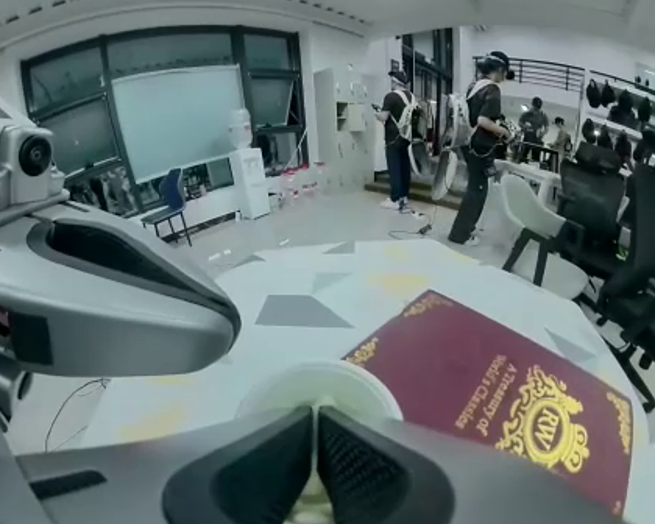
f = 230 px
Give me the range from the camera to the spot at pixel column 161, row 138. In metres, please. Somewhere near 2.314 m.
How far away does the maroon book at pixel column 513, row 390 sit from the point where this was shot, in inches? Close to 4.9 in.
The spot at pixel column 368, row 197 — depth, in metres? It's 3.440 m away.
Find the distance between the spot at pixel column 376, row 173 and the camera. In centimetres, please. Looks like 393.3 cm.
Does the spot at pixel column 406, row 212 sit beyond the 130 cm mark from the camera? Yes.
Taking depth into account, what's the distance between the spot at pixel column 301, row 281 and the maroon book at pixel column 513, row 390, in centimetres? 27.9 cm
